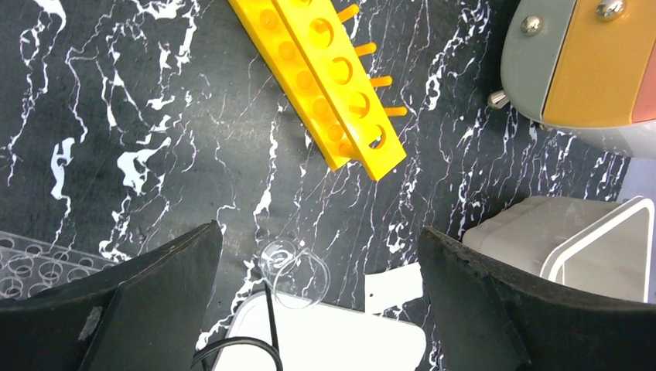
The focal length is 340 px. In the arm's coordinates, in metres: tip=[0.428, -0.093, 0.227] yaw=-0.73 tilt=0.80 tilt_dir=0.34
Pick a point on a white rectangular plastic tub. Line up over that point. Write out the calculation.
White rectangular plastic tub: pixel (572, 239)
Going straight down, the gripper lands at: (227, 170)
Error right in the image: about 0.345 m
Error up in the image: about -0.081 m
Image right, in the arm's axes = (cos(yaw), sin(yaw)) = (cos(-0.73), sin(-0.73)) = (0.745, -0.667)
Image up, in the arm's axes = (-sin(yaw), cos(yaw)) = (0.667, 0.745)
Move = error right * image right + error up * image up = 0.345 * (0.745, -0.667) + (-0.081) * (0.667, 0.745) = (0.203, -0.290) m
Goal = tip + move = (0.428, -0.093) + (0.203, -0.290) = (0.631, -0.383) m
Length of the move = sqrt(0.203^2 + (-0.290)^2) = 0.354 m
Already lined up (within 0.02 m)? 0.354 >= 0.02, so no
